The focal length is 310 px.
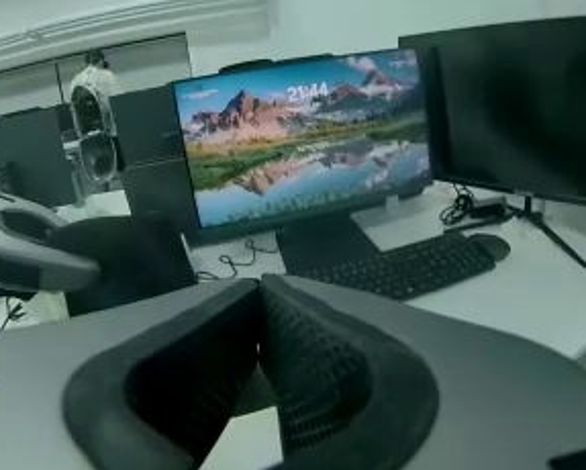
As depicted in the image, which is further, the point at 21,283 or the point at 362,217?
the point at 362,217

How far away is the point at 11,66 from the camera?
2.43m

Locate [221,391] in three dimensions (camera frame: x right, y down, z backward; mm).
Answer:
(-22, 53, -103)

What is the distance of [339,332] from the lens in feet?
0.28

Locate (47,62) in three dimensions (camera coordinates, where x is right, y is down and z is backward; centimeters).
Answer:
(-297.3, -184.0, -261.1)

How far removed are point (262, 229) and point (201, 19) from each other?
10.218ft

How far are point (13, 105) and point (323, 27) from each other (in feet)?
12.79

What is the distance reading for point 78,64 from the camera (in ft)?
9.00

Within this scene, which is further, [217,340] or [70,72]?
[70,72]

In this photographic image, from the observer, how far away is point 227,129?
55.9 centimetres

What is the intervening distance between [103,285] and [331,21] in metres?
1.95

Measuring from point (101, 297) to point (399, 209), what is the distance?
78.6cm

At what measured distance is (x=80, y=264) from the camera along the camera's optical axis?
0.20 meters

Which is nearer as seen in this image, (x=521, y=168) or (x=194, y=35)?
(x=521, y=168)

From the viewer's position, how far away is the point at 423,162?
0.68m

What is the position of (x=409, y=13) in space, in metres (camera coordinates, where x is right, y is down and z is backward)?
(0.494, -0.833, -0.970)

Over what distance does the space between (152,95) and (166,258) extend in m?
0.74

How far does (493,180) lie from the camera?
25.36 inches

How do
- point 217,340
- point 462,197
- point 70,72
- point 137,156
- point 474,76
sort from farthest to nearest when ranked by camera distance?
point 70,72
point 137,156
point 462,197
point 474,76
point 217,340

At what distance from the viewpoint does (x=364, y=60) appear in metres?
0.56

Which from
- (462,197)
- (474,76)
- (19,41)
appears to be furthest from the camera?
(19,41)

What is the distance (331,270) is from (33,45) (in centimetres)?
393.8

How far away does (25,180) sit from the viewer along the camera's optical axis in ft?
2.57
